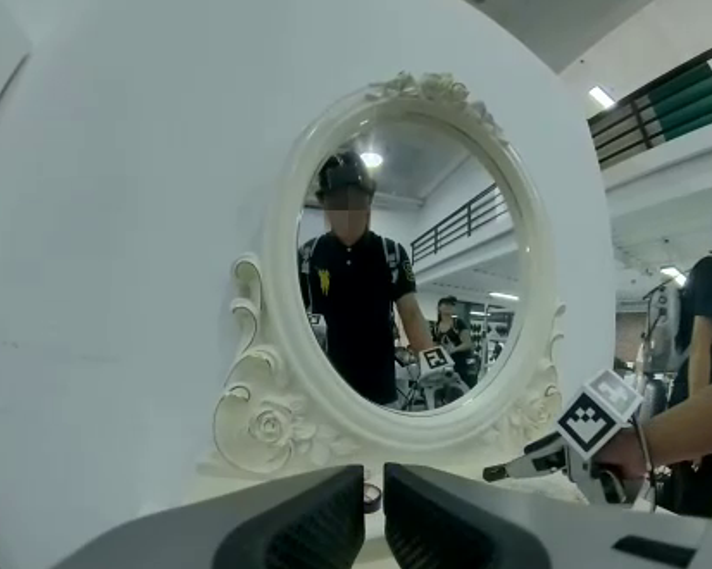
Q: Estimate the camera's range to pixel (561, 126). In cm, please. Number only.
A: 65.4
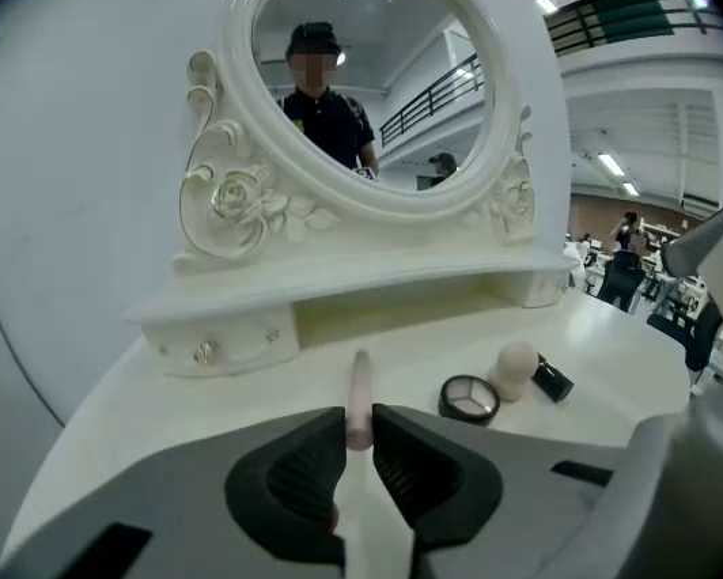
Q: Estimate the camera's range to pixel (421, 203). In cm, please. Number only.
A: 30.3
